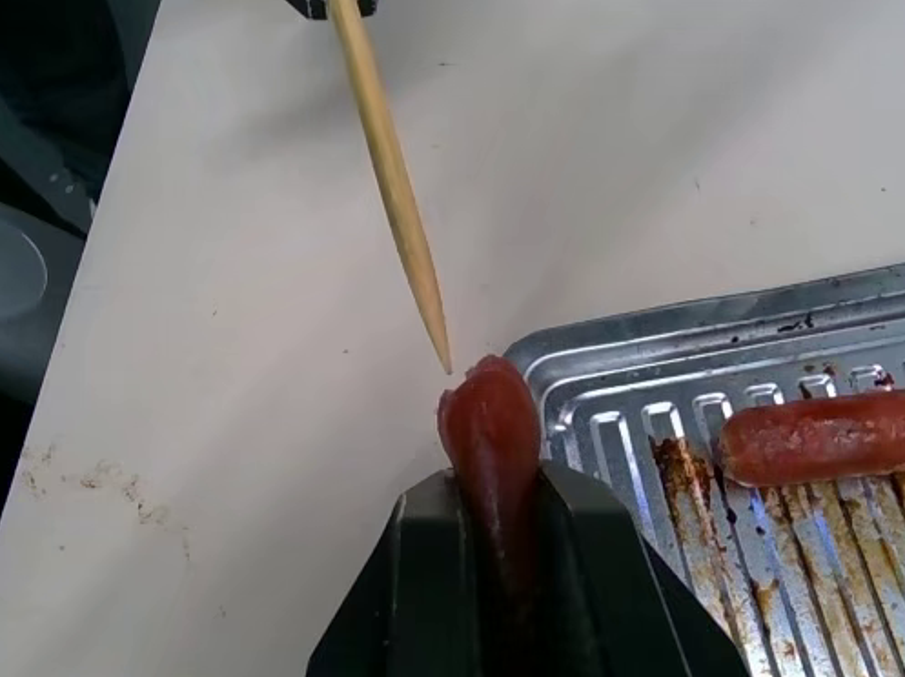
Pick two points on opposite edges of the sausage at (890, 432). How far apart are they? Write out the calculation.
Physical size ~ 1.7 cm
Endpoints: (885, 393), (895, 470)
Size in pixels = sqrt((895 - 885)**2 + (470 - 393)**2) = 78 px
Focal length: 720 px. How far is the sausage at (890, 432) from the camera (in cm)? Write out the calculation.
Distance = focal length * physical size / size in pixels = 720 * 1.7 / 78 = 15.7 cm
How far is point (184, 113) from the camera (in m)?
0.217
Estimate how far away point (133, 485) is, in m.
0.173
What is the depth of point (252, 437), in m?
0.176
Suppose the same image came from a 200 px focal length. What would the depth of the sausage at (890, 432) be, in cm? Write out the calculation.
Distance = focal length * physical size / size in pixels = 200 * 1.7 / 78 = 4.4 cm
